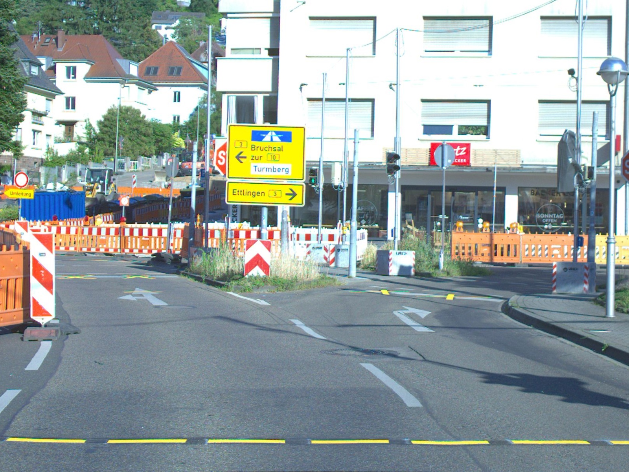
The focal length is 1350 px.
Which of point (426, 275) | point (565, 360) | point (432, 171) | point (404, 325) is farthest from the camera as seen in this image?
point (432, 171)

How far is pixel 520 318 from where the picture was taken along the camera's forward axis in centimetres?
2100

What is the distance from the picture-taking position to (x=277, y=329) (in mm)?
18109

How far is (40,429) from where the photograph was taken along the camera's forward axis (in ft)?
30.9

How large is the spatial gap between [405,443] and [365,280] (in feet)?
68.8

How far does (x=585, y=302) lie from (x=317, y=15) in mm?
28842

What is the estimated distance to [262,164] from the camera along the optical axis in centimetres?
2910

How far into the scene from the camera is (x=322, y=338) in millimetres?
16894

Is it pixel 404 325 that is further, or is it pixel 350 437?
pixel 404 325

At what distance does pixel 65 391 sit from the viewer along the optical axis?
37.7ft

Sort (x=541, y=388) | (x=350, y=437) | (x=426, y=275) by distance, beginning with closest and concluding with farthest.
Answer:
(x=350, y=437)
(x=541, y=388)
(x=426, y=275)

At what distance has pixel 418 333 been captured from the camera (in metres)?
17.8

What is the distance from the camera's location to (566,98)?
157 ft

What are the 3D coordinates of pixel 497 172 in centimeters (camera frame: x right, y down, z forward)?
(647, -225, 4766)

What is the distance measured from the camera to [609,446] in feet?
29.9

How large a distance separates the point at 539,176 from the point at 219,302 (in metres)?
27.0

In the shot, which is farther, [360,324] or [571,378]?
[360,324]

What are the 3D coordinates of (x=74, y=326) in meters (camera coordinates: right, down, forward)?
(-3.02, 1.12, 16.92)

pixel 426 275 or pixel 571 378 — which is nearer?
pixel 571 378

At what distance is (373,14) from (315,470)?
139ft

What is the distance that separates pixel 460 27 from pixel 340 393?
3873 cm

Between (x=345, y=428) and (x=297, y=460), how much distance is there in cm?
138

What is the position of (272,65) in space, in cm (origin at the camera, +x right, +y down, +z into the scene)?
(-158, -637, 5055)
